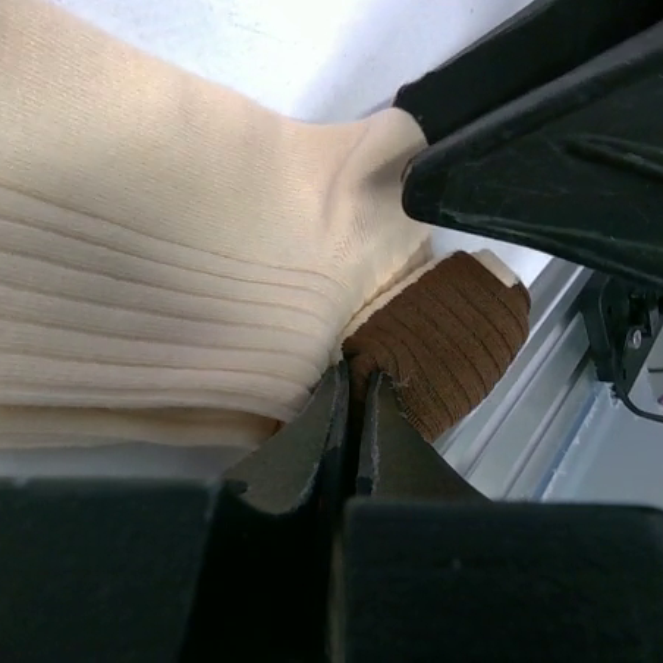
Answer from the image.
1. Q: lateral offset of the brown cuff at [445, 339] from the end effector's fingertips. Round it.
From here, 2 cm to the right.
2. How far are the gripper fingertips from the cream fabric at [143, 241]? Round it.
approx 6 cm
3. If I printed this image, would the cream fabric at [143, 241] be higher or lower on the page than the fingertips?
In the image, the cream fabric at [143, 241] appears higher than the fingertips.
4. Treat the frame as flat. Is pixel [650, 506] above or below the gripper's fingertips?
Pixel [650, 506] appears below the gripper's fingertips in the frame.
